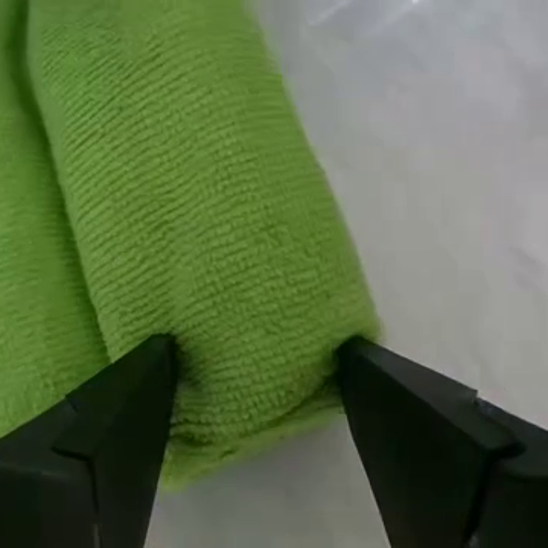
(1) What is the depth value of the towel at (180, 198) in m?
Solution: 0.107 m
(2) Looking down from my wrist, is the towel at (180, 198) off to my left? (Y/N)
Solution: Y
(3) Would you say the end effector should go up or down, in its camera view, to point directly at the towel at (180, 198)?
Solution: Up
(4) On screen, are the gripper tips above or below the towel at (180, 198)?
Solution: Below
